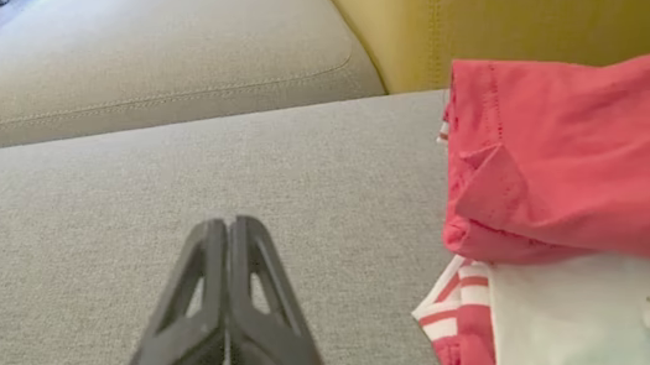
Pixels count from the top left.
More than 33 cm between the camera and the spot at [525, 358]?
no
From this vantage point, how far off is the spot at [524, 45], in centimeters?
Its depth is about 60.3 cm.
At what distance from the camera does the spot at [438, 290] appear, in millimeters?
Estimated at 251 mm.
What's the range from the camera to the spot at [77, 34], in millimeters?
Estimated at 753 mm.
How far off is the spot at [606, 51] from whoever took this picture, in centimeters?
Somewhere near 61.5 cm.
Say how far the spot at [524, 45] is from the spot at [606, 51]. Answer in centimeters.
My estimate is 7.7 cm.
